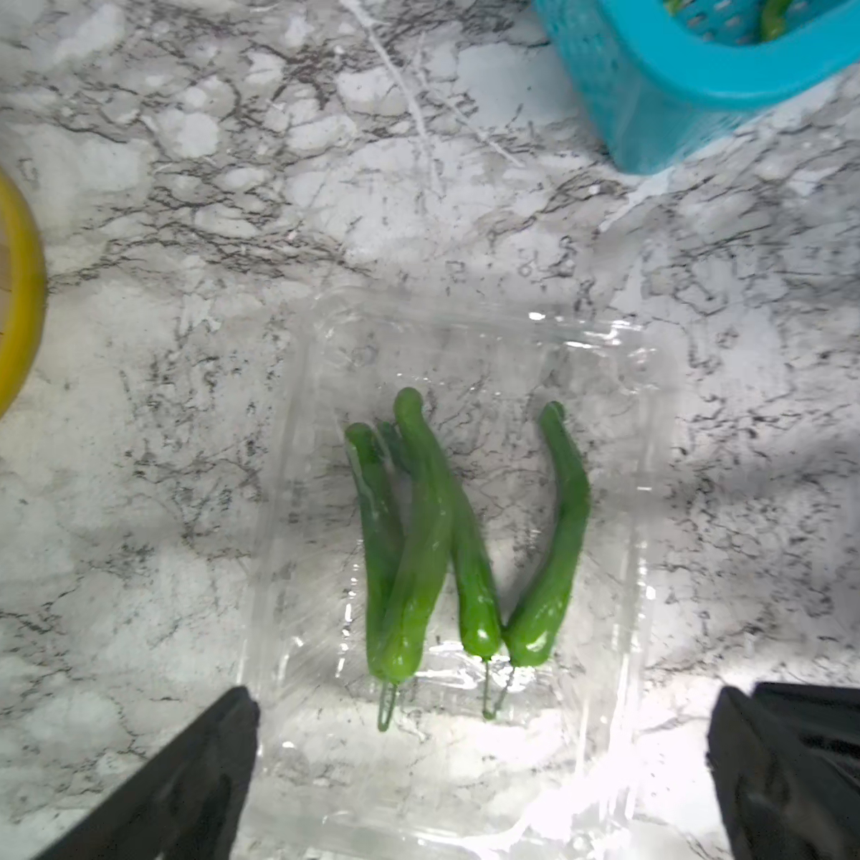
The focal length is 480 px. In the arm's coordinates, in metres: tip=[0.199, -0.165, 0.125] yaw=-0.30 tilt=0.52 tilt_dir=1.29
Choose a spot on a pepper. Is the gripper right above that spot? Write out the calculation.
Pepper: at (425, 557)
Spot straight below the gripper: (471, 585)
Gap right in the image: about -0.017 m
Gap up in the image: about 0.011 m
Image right, in the arm's axes = (cos(yaw), sin(yaw)) = (cos(-0.30), sin(-0.30)) = (0.955, -0.296)
Image up, in the arm's axes = (-sin(yaw), cos(yaw)) = (0.296, 0.955)
Move = gap right * image right + gap up * image up = -0.017 * (0.955, -0.296) + 0.011 * (0.296, 0.955) = (-0.013, 0.016) m
Goal = tip + move = (0.199, -0.165) + (-0.013, 0.016) = (0.186, -0.149) m
Distance to move = sqrt((-0.013)^2 + 0.016^2) = 0.021 m
Lined up (within 0.02 m)? 0.021 >= 0.02, so no
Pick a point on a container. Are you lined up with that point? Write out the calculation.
Container: at (449, 786)
Spot straight below the gripper: (471, 585)
Gap right in the image: about -0.010 m
Gap up in the image: about -0.086 m
Image right, in the arm's axes = (cos(yaw), sin(yaw)) = (cos(-0.30), sin(-0.30)) = (0.955, -0.296)
Image up, in the arm's axes = (-sin(yaw), cos(yaw)) = (0.296, 0.955)
Move = gap right * image right + gap up * image up = -0.010 * (0.955, -0.296) + (-0.086) * (0.296, 0.955) = (-0.035, -0.079) m
Goal = tip + move = (0.199, -0.165) + (-0.035, -0.079) = (0.164, -0.244) m
Distance to move = sqrt((-0.035)^2 + (-0.079)^2) = 0.086 m
Lined up (within 0.02 m)? 0.086 >= 0.02, so no
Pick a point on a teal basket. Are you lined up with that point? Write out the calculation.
Teal basket: at (679, 76)
Spot straight below the gripper: (471, 585)
Gap right in the image: about 0.052 m
Gap up in the image: about 0.132 m
Image right, in the arm's axes = (cos(yaw), sin(yaw)) = (cos(-0.30), sin(-0.30)) = (0.955, -0.296)
Image up, in the arm's axes = (-sin(yaw), cos(yaw)) = (0.296, 0.955)
Move = gap right * image right + gap up * image up = 0.052 * (0.955, -0.296) + 0.132 * (0.296, 0.955) = (0.089, 0.111) m
Goal = tip + move = (0.199, -0.165) + (0.089, 0.111) = (0.288, -0.054) m
Distance to move = sqrt(0.089^2 + 0.111^2) = 0.142 m
Lined up (within 0.02 m)? 0.142 >= 0.02, so no
